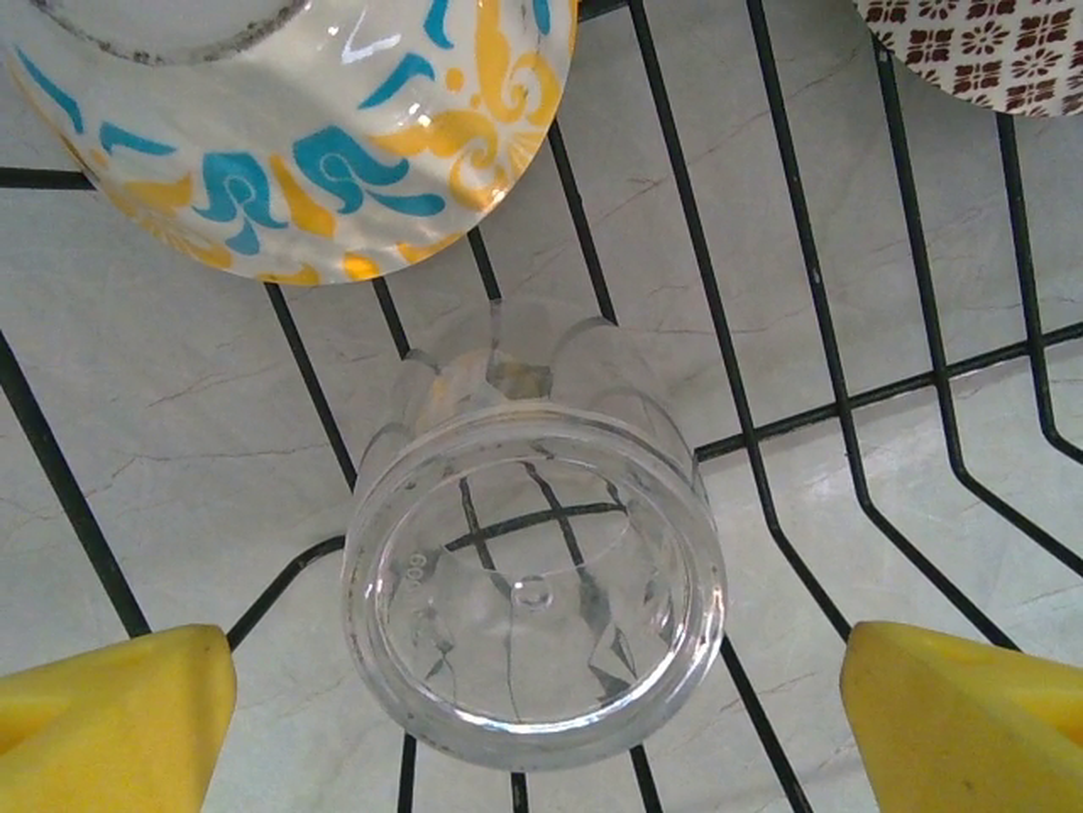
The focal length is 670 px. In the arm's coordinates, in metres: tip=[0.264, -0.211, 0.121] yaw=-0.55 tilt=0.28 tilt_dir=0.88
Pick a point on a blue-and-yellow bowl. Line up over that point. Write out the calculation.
Blue-and-yellow bowl: at (340, 119)
Where the gripper would land: (535, 638)
Gap right in the image ≈ -0.030 m
Gap up in the image ≈ 0.079 m
Image right, in the arm's axes = (cos(yaw), sin(yaw)) = (cos(-0.55), sin(-0.55)) = (0.853, -0.523)
Image up, in the arm's axes = (-sin(yaw), cos(yaw)) = (0.523, 0.853)
Move = gap right × image right + gap up × image up = -0.030 × (0.853, -0.523) + 0.079 × (0.523, 0.853) = (0.016, 0.083) m
Target = tip + move = (0.264, -0.211) + (0.016, 0.083) = (0.280, -0.128) m
Distance to move = √(0.016² + 0.083²) = 0.085 m
Lined up already (within 0.02 m)? 0.085 ≥ 0.02, so no
